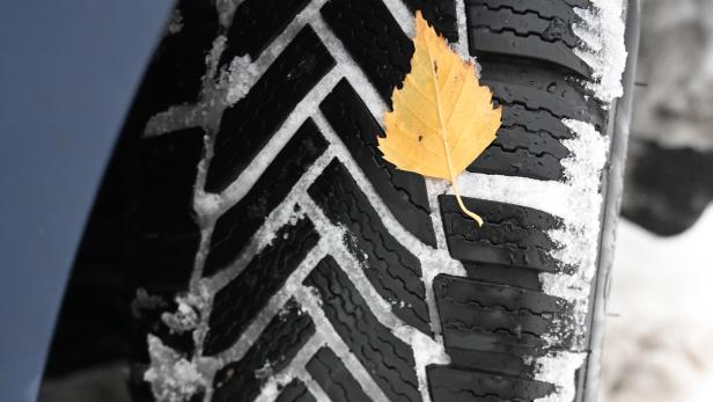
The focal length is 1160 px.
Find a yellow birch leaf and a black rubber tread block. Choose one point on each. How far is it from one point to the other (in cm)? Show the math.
Yellow birch leaf: at (439, 114), depth ≈ 38.0 cm
Black rubber tread block: at (374, 245), depth ≈ 38.2 cm
Difference across the image ≈ 4.8 cm
Depth difference = 38.2 − 38.0 = 0.2 cm
Total distance = √(difference across the image² + depth difference²) = √(4.8² + 0.2²) = 4.8 cm
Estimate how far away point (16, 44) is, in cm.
32.9
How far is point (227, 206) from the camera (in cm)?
39.0
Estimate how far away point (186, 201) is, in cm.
39.6
